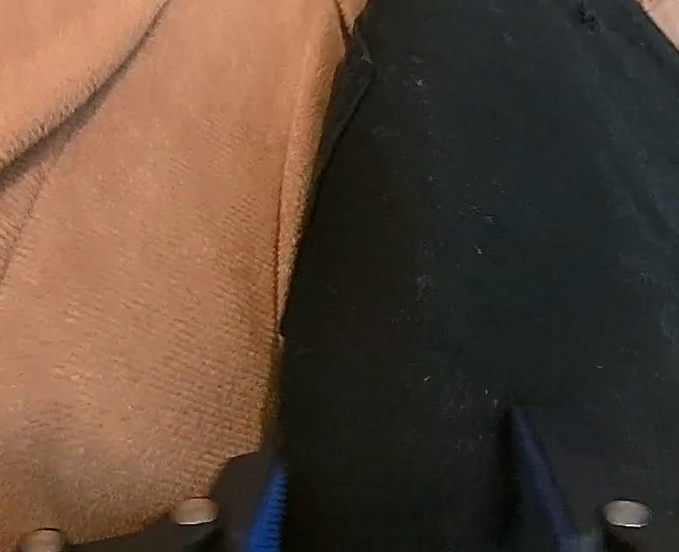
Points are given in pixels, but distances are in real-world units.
Going straight from the spot at <180, 515> to the spot at <593, 357> covers 4 inches.
Going straight from the spot at <77, 181> to the spot at <350, 132> covers 3 inches.
Going straight from the spot at <422, 375> to the spot at <400, 74> covers 3 inches.
